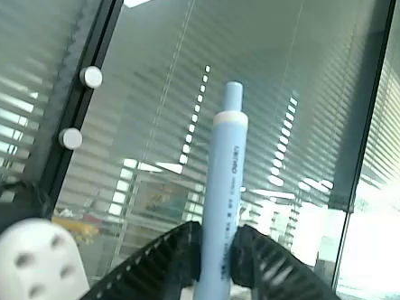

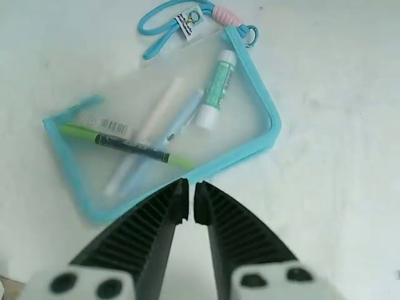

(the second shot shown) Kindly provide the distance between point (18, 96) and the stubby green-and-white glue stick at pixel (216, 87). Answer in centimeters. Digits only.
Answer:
22.4
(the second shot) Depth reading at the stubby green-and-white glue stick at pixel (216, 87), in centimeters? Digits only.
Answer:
29.8
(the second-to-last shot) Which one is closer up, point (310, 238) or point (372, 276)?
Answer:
point (310, 238)
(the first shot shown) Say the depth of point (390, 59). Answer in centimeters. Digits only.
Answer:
139.0
